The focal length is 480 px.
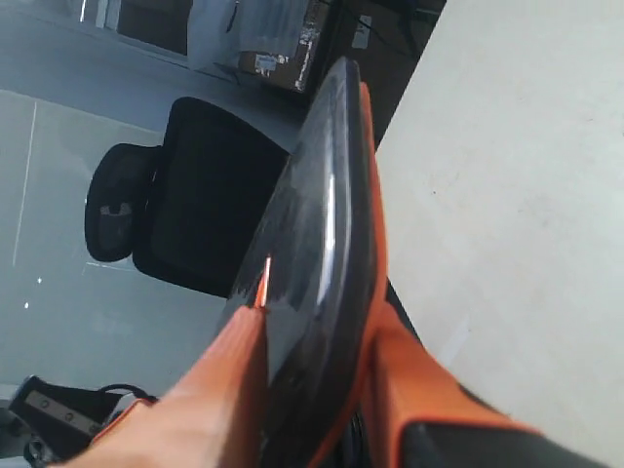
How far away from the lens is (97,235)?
95.9 centimetres

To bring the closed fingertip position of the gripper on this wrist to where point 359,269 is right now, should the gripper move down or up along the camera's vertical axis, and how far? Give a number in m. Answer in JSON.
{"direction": "up", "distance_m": 0.023}

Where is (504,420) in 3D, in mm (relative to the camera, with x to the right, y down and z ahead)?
(28, 30, 70)

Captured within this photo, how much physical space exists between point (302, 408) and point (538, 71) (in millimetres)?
500

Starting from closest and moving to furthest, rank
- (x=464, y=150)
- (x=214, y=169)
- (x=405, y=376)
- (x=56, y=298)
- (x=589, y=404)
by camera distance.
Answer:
1. (x=405, y=376)
2. (x=589, y=404)
3. (x=464, y=150)
4. (x=214, y=169)
5. (x=56, y=298)

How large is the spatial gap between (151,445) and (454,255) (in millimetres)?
498

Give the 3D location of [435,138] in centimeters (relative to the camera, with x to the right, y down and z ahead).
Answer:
(16.7, -9.8, 64.0)

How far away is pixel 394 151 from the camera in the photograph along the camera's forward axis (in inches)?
29.25

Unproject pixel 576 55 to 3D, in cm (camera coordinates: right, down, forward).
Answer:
(24.8, -14.6, 45.0)

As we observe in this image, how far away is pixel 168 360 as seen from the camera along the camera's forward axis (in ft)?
4.854

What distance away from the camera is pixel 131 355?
1.458 meters

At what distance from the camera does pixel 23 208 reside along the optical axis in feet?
4.181

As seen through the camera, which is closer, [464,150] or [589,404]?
[589,404]

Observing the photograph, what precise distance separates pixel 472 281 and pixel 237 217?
2.139 ft

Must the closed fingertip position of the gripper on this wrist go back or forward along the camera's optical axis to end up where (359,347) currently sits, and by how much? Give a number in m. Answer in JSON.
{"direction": "back", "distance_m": 0.035}

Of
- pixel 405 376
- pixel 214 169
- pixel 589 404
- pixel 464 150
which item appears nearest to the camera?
pixel 405 376

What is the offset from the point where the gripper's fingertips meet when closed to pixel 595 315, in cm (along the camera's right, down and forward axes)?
(20.8, 4.2, 23.6)

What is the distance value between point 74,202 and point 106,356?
0.483 metres

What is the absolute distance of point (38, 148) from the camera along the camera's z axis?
1233mm

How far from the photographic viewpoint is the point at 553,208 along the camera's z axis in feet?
1.383

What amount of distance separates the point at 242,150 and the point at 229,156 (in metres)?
0.029

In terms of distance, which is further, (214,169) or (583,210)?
(214,169)

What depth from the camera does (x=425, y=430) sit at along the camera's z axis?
6.7cm

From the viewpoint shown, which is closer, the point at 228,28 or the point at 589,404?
the point at 589,404

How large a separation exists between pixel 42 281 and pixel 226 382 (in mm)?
1459

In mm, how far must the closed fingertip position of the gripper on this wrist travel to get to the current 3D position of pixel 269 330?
15

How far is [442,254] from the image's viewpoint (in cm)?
55.0
